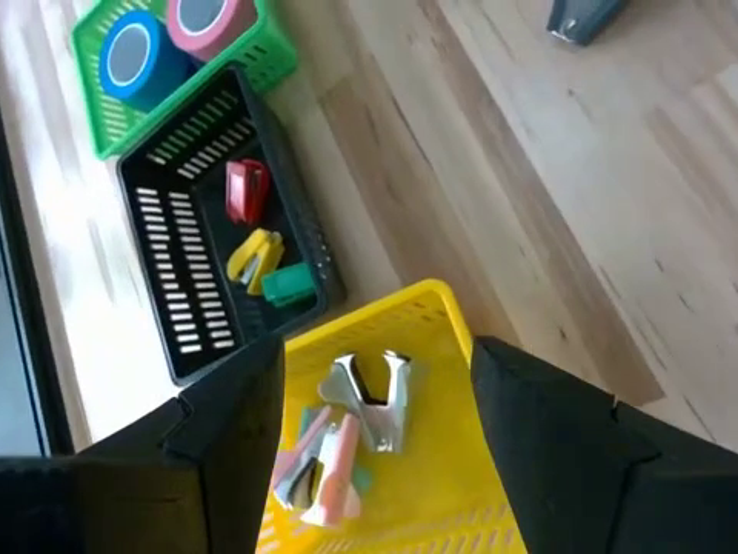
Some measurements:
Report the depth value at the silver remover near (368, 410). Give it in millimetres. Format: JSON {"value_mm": 254}
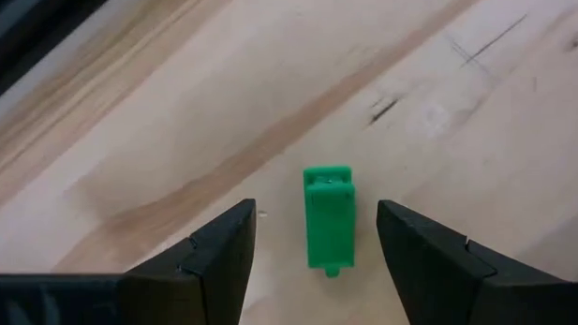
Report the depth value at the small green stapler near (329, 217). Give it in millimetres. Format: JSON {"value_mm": 109}
